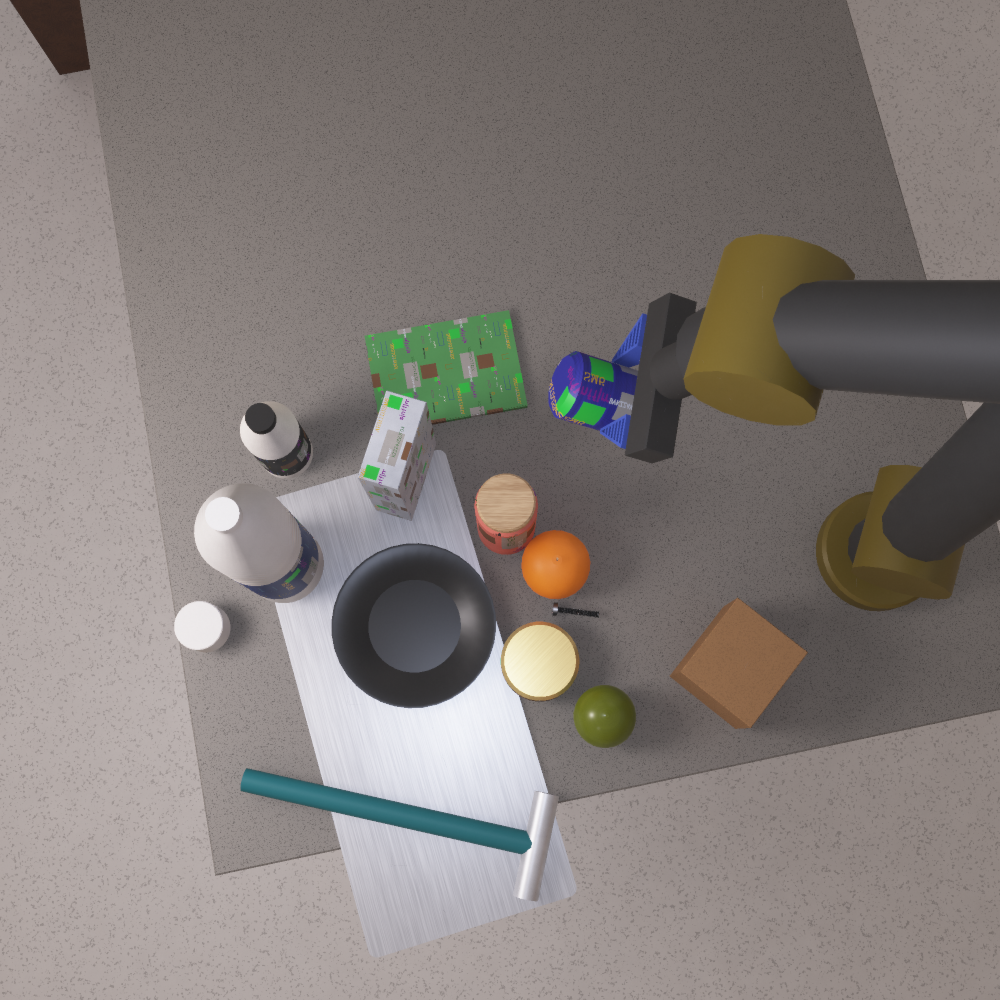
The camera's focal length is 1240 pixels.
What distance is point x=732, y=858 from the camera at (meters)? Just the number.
2.22
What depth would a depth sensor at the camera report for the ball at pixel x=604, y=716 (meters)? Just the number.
1.29
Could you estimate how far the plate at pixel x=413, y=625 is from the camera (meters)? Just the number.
1.37
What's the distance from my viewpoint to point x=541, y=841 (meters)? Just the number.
1.30
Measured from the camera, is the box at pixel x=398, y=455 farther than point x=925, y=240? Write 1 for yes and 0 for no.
0
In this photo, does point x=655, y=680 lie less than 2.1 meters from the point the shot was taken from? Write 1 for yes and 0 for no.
1
